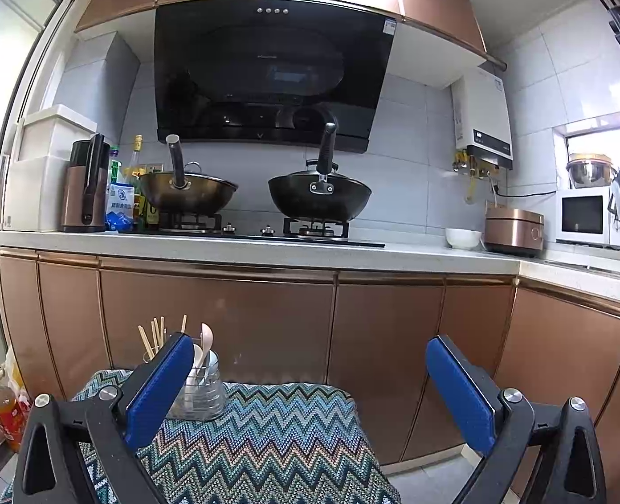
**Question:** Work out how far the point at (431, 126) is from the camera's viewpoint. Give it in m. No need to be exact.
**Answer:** Maybe 1.18 m.

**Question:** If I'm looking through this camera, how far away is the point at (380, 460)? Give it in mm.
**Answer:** Roughly 689 mm from the viewpoint.

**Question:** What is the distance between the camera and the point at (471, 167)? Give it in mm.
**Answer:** I'd say 1177 mm.

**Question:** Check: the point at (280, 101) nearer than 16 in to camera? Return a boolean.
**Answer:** False

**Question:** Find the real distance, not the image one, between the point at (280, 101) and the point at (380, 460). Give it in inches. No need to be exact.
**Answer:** 51 in or so.

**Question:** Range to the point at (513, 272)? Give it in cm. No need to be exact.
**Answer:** 67 cm, roughly.

